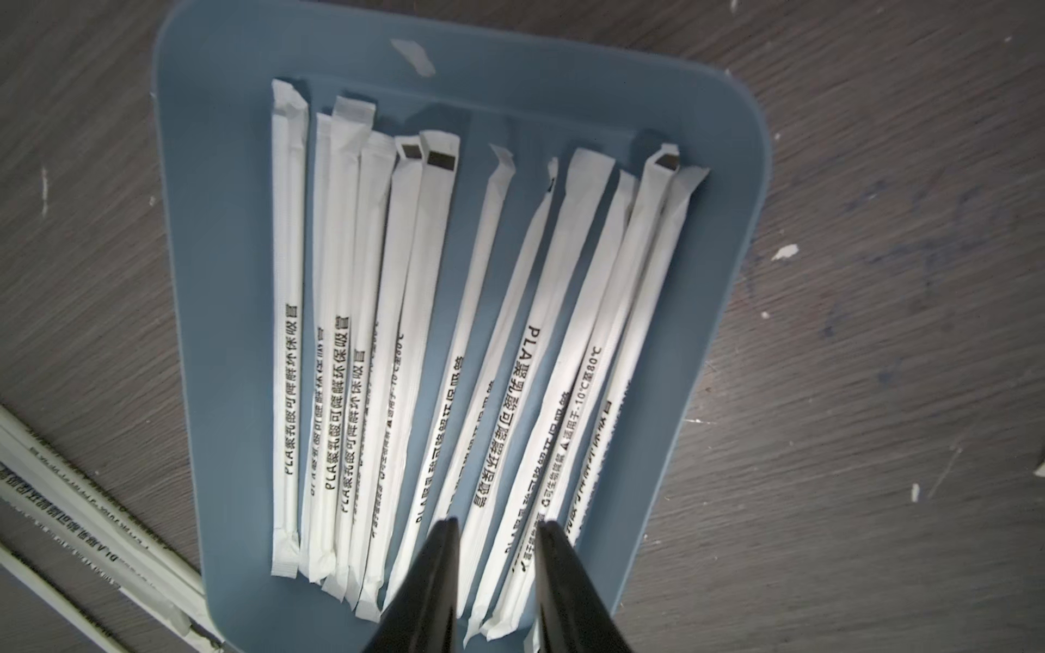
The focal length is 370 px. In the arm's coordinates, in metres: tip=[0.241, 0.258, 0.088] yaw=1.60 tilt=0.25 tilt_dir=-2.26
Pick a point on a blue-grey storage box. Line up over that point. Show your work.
Blue-grey storage box: at (539, 96)
Spot straight below the gripper: (540, 406)
Error right in the image ≈ -0.003 m
Error up in the image ≈ 0.109 m
Image right, in the arm's axes = (cos(yaw), sin(yaw)) = (cos(1.60), sin(1.60)) = (-0.029, 1.000)
Image up, in the arm's axes = (-sin(yaw), cos(yaw)) = (-1.000, -0.029)
Move = error right × image right + error up × image up = -0.003 × (-0.029, 1.000) + 0.109 × (-1.000, -0.029) = (-0.109, -0.006) m
Goal = tip + move = (0.241, 0.258) + (-0.109, -0.006) = (0.132, 0.252) m
Distance to move = √((-0.109)² + (-0.006)²) = 0.109 m
Lined up to begin with (within 0.02 m)? 0.109 ≥ 0.02, so no
